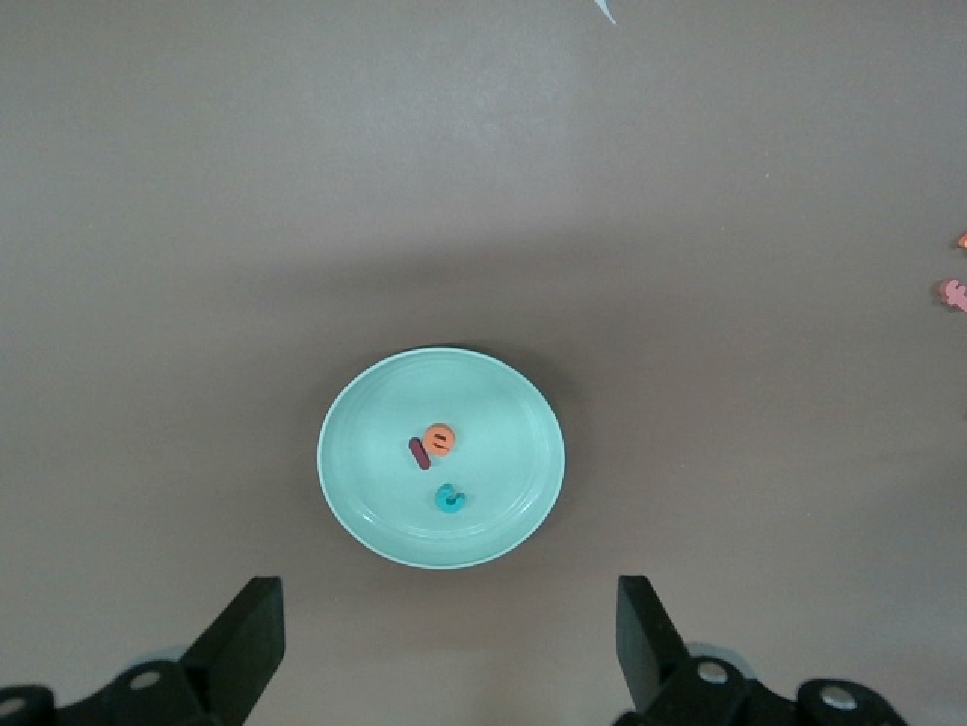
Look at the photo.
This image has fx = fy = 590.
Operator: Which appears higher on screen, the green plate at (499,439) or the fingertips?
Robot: The green plate at (499,439)
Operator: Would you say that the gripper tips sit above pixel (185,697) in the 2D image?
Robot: Yes
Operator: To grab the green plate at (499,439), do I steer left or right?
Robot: Right!
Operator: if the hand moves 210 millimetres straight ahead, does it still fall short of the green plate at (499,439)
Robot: yes
